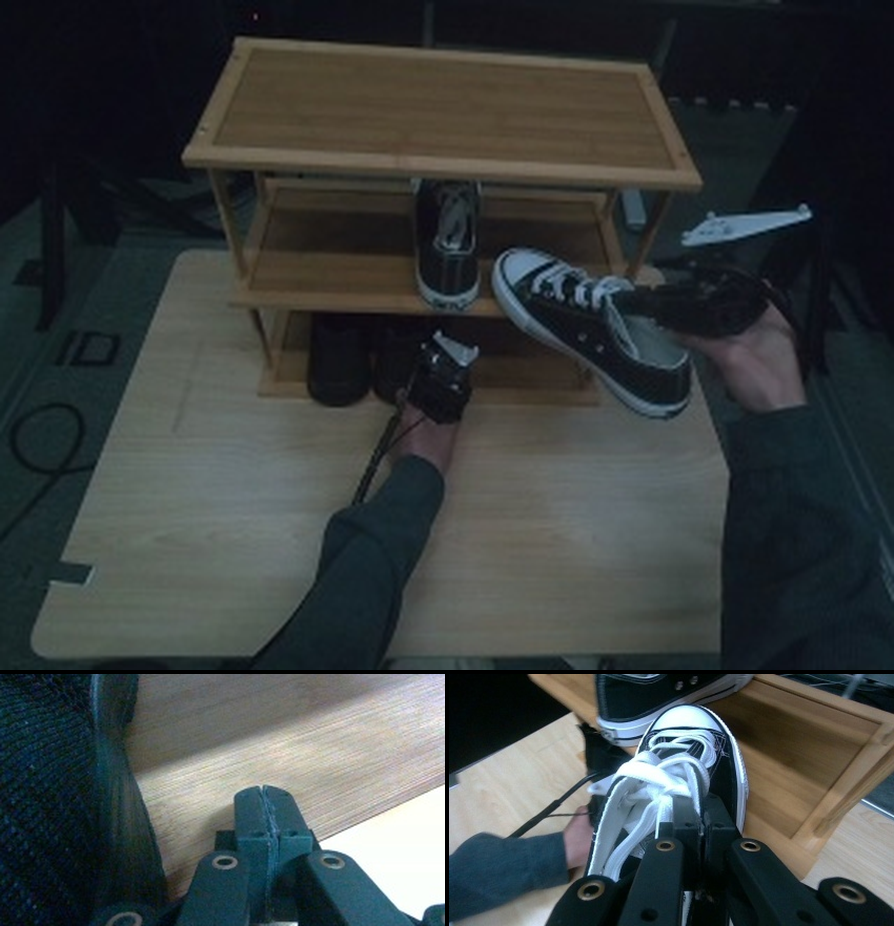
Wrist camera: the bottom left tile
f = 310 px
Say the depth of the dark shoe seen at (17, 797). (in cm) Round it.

Looks like 8 centimetres.

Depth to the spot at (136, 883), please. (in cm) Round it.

The spot at (136, 883) sits about 9 centimetres away.

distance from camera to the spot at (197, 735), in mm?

Looks like 143 millimetres.

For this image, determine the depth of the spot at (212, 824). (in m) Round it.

Roughly 0.12 metres.

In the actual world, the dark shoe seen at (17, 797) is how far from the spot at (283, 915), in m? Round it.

About 0.08 metres.

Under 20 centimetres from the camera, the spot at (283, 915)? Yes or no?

Yes

